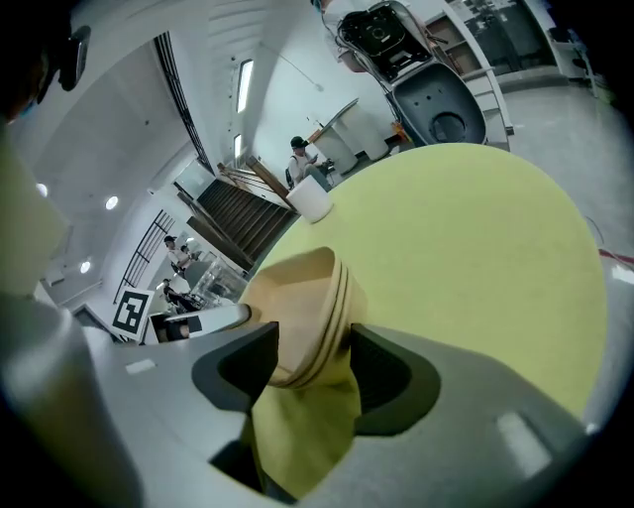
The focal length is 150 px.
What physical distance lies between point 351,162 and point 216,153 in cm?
307.5

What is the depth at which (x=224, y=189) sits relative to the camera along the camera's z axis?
376.4 cm

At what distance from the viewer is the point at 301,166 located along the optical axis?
179.3 cm

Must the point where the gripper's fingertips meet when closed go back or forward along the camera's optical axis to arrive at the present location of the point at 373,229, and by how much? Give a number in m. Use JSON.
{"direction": "forward", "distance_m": 0.086}

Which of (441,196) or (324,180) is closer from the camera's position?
(441,196)

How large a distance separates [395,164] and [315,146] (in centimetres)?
234.4

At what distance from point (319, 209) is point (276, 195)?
2572mm

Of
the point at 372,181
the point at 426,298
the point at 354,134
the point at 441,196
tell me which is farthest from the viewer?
the point at 354,134

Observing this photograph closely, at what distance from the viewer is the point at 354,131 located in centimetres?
142.3

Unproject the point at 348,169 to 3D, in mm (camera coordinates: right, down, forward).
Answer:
(476, -1232, 2044)

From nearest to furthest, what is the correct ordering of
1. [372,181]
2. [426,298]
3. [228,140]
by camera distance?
[426,298], [372,181], [228,140]

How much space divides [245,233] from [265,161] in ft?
7.695

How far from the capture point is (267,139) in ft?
9.528

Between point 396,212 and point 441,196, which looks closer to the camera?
point 441,196

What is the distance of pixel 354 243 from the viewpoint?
20.3 centimetres

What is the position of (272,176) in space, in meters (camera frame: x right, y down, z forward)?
(-0.698, -1.223, 2.223)

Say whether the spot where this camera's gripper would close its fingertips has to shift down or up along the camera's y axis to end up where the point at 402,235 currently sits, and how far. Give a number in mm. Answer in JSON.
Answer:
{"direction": "up", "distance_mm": 71}

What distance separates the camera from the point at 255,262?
7.608 feet

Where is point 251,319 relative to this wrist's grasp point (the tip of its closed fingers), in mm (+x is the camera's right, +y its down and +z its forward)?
(-86, 44, 88)

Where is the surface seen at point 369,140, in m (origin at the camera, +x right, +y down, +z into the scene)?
(0.611, -1.267, 1.422)

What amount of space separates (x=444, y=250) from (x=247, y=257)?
8.262 feet

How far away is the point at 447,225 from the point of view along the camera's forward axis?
114mm

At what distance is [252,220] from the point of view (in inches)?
110.27

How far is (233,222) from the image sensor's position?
297.1 centimetres

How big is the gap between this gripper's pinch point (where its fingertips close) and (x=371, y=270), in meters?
0.085

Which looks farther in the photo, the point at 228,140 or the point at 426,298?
the point at 228,140
